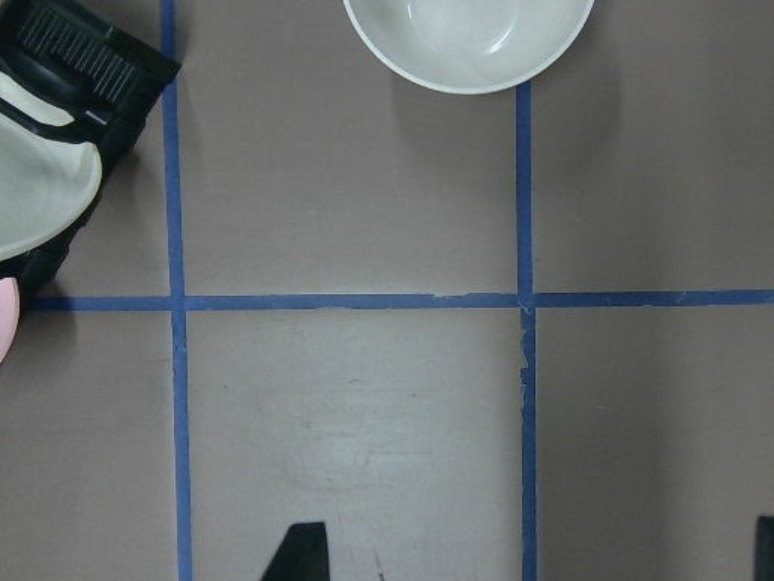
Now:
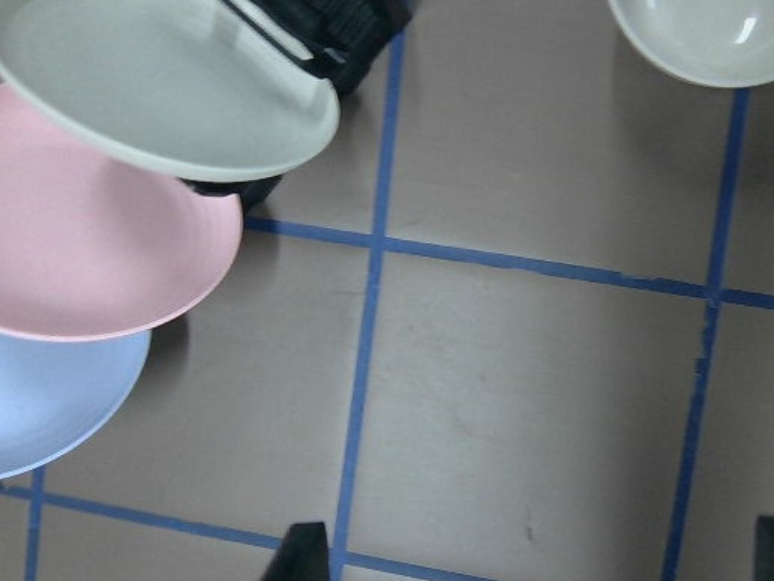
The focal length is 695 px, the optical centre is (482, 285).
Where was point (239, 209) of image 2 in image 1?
[15, 291]
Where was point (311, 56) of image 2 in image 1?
[70, 121]
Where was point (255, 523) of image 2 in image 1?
out of view
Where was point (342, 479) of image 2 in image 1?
[179, 558]
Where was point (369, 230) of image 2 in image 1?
[168, 292]
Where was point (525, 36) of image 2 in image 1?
[297, 72]
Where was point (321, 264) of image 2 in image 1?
[122, 334]
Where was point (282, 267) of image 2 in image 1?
[82, 344]
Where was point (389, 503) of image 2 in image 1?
[232, 575]
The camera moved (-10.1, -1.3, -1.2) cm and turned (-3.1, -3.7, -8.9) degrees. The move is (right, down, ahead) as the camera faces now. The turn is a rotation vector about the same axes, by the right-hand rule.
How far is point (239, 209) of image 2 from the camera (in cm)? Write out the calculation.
Same point in image 1: (15, 291)
Lens distortion: small
Without the rotation = (15, 291) rotated by (3.1, 3.7, 8.9) degrees = (83, 188)
Shift in x = 83 - 239 = -156 px
Pixels from centre = 83 - 482 = -399 px
Depth = (focal length × move right - pixels from centre × move ahead) / shift = (695 × (-10.1) - (-399) × (-1.2)) / (-156) = (-7019.5 - 478.8) / (-156) = -7498.3 / (-156) = 48.1 cm
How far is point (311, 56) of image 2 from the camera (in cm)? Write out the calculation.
Same point in image 1: (70, 121)
Lens distortion: small
Without the rotation = (70, 121) rotated by (3.1, 3.7, 8.9) degrees = (154, 30)
Shift in x = 154 - 311 = -157 px
Pixels from centre = 154 - 482 = -328 px
Depth = (focal length × move right - pixels from centre × move ahead) / shift = (695 × (-10.1) - (-328) × (-1.2)) / (-157) = (-7019.5 - 393.6) / (-157) = -7413.1 / (-157) = 47.2 cm
